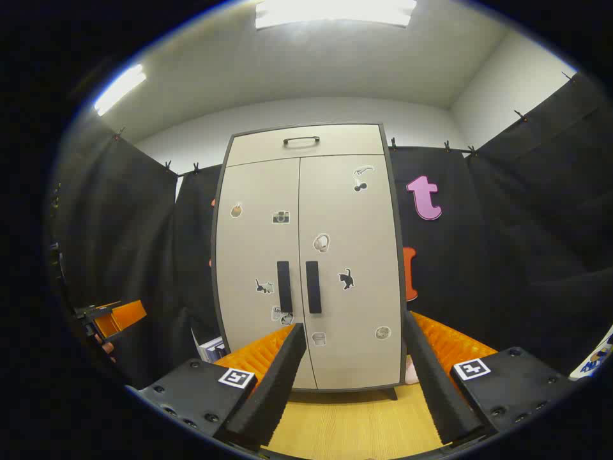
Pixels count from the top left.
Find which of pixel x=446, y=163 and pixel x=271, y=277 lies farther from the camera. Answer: pixel x=446, y=163
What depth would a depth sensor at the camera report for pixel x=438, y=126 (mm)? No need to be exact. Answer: 1685
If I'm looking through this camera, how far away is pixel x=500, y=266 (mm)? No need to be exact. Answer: 716
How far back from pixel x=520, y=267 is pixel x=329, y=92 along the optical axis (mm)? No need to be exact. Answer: 1257
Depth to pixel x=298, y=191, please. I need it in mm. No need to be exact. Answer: 584
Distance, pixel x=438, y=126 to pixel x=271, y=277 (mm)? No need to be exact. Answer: 2446
